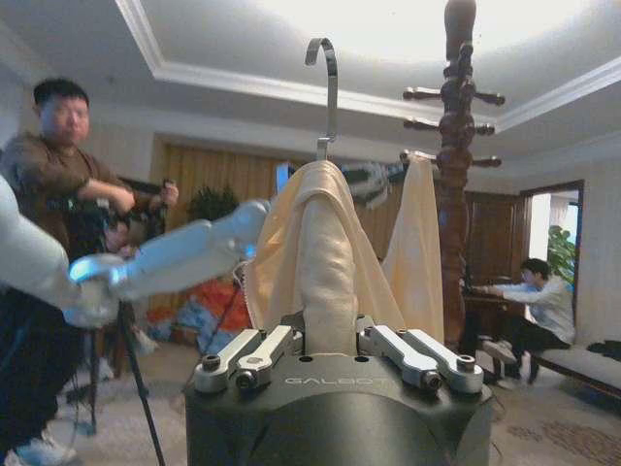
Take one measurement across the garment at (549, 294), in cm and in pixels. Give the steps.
Real size ≈ 41.3 cm
Edges: (533, 315), (561, 280)
Size in pixels = √((561 − 533)² + (315 − 280)²) = 45 px
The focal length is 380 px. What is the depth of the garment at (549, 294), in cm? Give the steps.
Distance from the camera = focal length × real size / size in pixels = 380 × 41.3 / 45 = 348.8 cm
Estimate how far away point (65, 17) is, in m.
2.54
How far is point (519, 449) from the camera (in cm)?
230.0
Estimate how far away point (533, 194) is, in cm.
480.4
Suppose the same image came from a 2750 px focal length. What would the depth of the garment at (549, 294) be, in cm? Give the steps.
Distance from the camera = focal length × real size / size in pixels = 2750 × 41.3 / 45 = 2523.9 cm
